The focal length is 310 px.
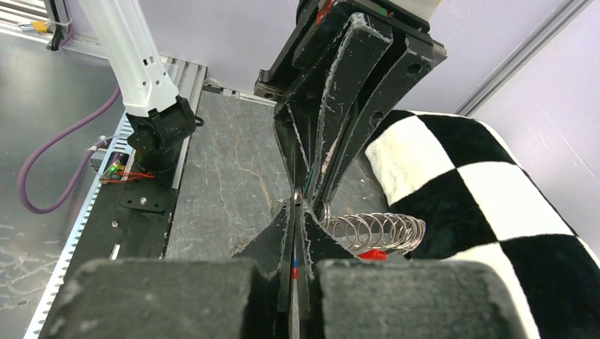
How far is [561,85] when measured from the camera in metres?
0.655

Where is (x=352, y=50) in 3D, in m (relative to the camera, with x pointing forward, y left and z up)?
(0.143, -0.025, 0.056)

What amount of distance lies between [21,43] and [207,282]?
823mm

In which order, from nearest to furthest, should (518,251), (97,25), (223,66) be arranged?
1. (97,25)
2. (518,251)
3. (223,66)

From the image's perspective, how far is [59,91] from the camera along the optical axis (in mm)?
563

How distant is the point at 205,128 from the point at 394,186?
0.405 metres

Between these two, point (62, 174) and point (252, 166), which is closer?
point (62, 174)

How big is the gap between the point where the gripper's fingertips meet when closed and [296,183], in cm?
4.8

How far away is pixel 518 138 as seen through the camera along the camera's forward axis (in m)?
0.727

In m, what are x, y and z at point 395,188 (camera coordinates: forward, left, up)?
(0.614, -0.196, -0.037)

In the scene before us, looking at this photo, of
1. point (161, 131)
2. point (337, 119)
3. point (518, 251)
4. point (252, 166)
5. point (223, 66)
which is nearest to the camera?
point (337, 119)

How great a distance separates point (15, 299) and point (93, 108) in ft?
1.114

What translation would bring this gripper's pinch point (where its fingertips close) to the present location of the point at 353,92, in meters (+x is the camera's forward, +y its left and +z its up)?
(0.010, -0.030, 0.057)

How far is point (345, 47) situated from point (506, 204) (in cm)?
50.7

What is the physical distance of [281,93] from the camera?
20.8 cm

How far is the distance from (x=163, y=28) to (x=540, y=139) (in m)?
0.872

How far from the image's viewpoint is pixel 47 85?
0.562 meters

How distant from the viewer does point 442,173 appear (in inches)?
22.04

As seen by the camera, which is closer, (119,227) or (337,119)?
(337,119)

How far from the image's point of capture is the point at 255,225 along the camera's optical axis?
0.542 meters

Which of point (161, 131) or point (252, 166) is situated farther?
point (252, 166)

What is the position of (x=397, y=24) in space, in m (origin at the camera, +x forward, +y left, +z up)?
(0.147, -0.048, 0.071)

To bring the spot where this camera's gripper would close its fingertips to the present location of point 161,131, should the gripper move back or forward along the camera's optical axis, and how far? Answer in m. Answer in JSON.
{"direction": "forward", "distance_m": 0.283}

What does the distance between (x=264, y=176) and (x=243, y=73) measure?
0.304 m

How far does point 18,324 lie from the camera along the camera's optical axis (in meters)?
0.359

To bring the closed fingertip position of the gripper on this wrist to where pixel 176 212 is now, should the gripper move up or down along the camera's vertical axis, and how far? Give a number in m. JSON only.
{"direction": "down", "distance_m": 0.054}

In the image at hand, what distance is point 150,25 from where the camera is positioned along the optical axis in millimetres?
660
